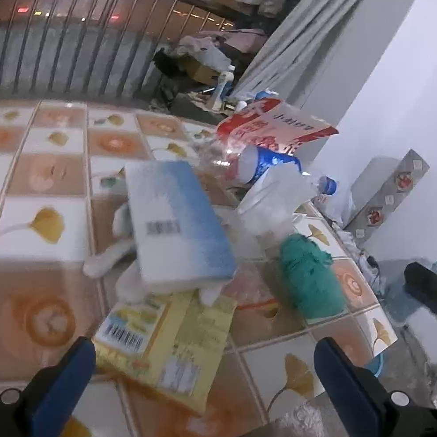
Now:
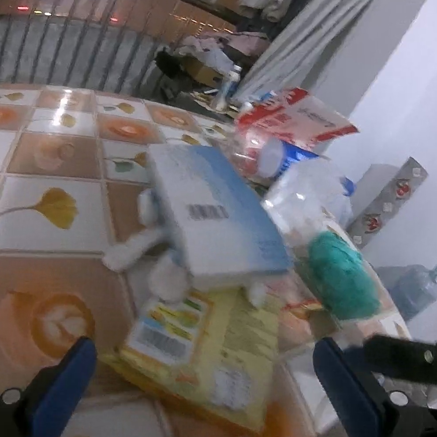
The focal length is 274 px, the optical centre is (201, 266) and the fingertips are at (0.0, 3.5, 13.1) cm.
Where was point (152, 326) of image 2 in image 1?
[117, 323]
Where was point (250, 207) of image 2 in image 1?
[204, 221]
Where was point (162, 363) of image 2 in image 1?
[122, 353]
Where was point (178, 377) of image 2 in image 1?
[134, 364]
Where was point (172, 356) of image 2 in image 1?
[131, 347]
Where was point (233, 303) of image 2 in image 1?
[188, 303]
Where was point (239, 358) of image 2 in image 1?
[189, 350]
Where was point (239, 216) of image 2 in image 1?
[192, 230]
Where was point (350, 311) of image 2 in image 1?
[312, 310]
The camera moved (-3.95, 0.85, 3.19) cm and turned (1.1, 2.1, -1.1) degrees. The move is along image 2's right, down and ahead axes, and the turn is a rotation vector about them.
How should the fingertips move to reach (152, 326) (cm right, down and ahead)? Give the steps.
In image 1: (117, 323)
Lens distortion: too large to triangulate
Depth ≈ 14.5 cm
Right of the camera ≈ -2.7 cm
Down from the camera ≈ 3.3 cm
From the fingertips = (right, down, depth) - fingertips = (-2.7, 3.3, 14.5) - (0.0, 3.5, 13.1) = (-2.7, -0.2, 1.4) cm
Would closing now pinch that exact spot? maybe
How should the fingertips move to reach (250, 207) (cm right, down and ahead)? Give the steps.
In image 1: (204, 221)
Lens distortion: small
With the camera's turn undone = (204, 221) rotated by (-1.1, -2.1, 1.1) degrees = (195, 226)
Parallax in x = 195 - 250 = -55 px
Pixels from centre = 195 - 201 = -6 px
Depth = (focal length × move right - pixels from centre × move ahead) / parallax = (274 × (-3.95) - (-6) × 3.19) / (-55) = (-1082.3 - (-19.14)) / (-55) = -1063.16 / (-55) = 19.3 cm
Right of the camera ≈ 3.5 cm
Down from the camera ≈ -4.3 cm
From the fingertips = (right, down, depth) - fingertips = (3.5, -4.3, 19.3) - (0.0, 3.5, 13.1) = (3.5, -7.8, 6.2) cm
Would closing now pinch that exact spot? no
